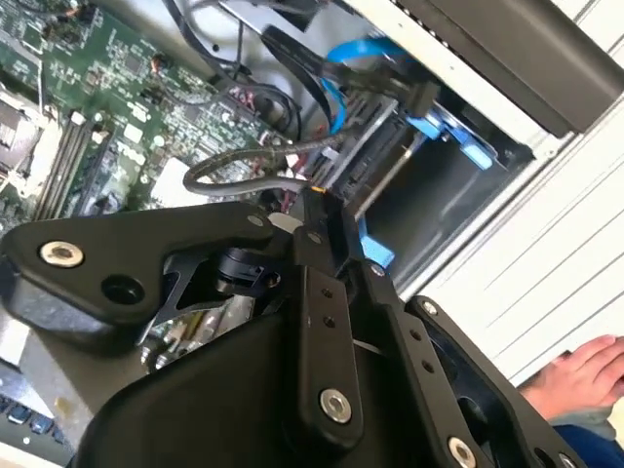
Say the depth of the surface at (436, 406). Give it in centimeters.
Roughly 7.7 cm
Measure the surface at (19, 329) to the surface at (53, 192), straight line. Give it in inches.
Roughly 13.6 in
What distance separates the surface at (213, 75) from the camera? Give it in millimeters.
Roughly 316 mm
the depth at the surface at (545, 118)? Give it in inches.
Roughly 6.6 in
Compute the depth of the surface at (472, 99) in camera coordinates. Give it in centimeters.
Roughly 16.7 cm
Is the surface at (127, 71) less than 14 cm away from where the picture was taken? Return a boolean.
False
